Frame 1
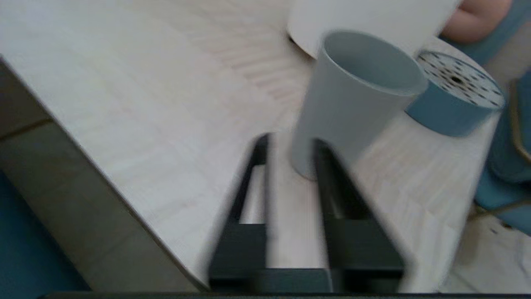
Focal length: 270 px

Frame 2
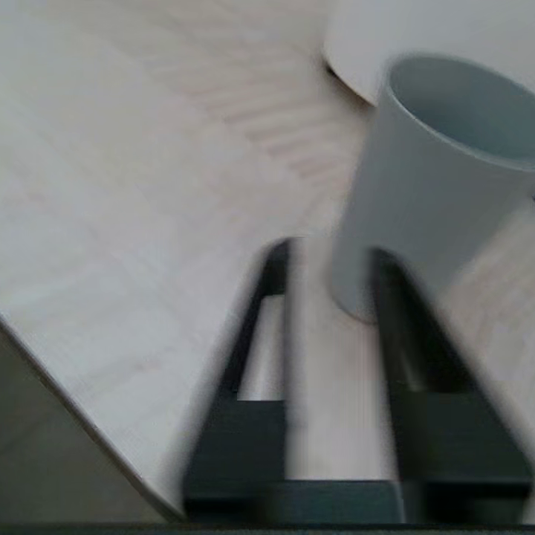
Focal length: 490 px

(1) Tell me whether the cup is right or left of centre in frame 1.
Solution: right
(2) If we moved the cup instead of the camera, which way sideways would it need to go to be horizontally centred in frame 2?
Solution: left
